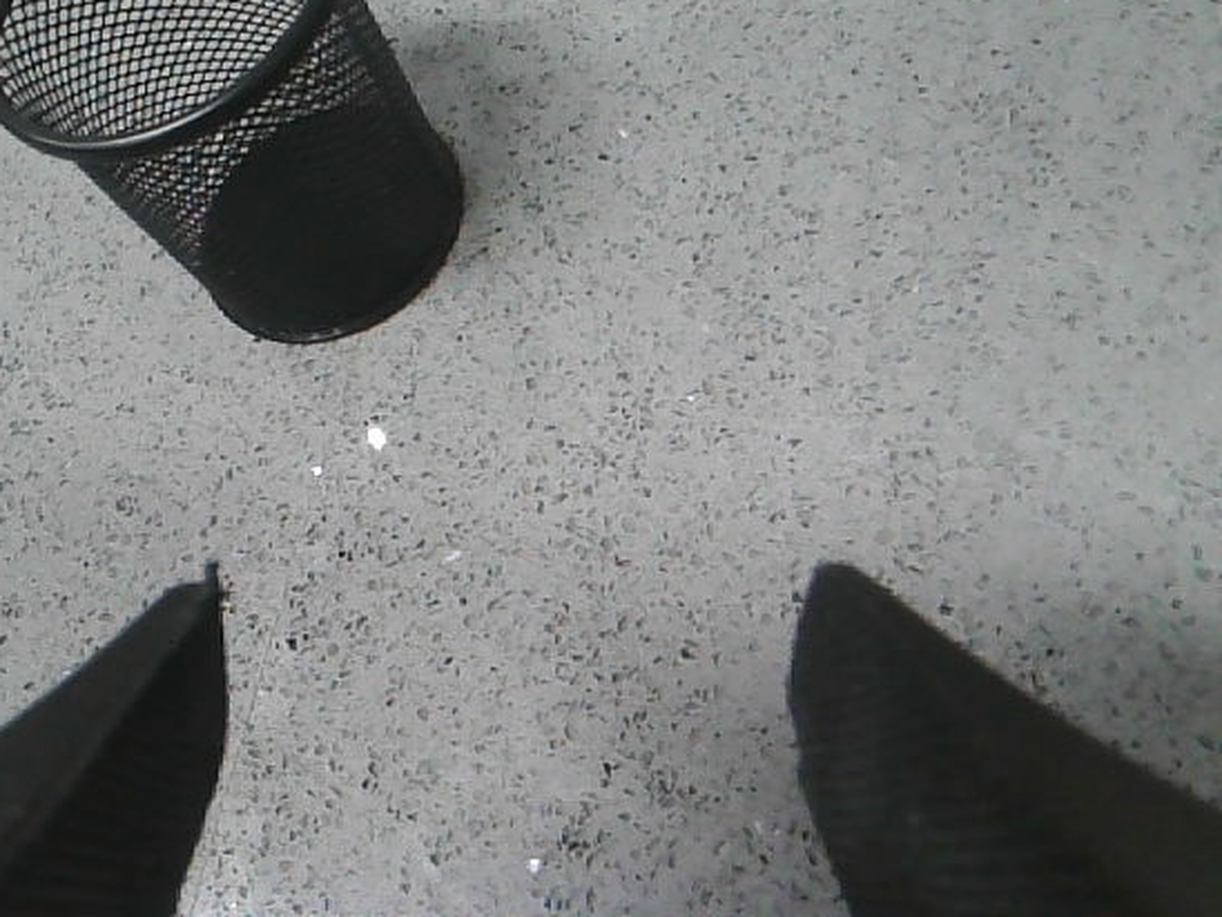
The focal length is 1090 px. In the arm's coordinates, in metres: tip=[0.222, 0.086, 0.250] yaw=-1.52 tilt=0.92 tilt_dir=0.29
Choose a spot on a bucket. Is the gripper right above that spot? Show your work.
Bucket: at (221, 94)
Where the gripper would land: (719, 812)
Error right in the image ~ -0.069 m
Error up in the image ~ 0.129 m
Image right, in the arm's axes = (cos(yaw), sin(yaw)) = (cos(-1.52), sin(-1.52)) = (0.051, -0.999)
Image up, in the arm's axes = (-sin(yaw), cos(yaw)) = (0.999, 0.051)
Move = error right * image right + error up * image up = -0.069 * (0.051, -0.999) + 0.129 * (0.999, 0.051) = (0.125, 0.076) m
New position = tip + move = (0.222, 0.086) + (0.125, 0.076) = (0.347, 0.162) m
Length of the move = sqrt(0.125**2 + 0.076**2) = 0.146 m
Lined up (within 0.02 m)? 0.146 >= 0.02, so no
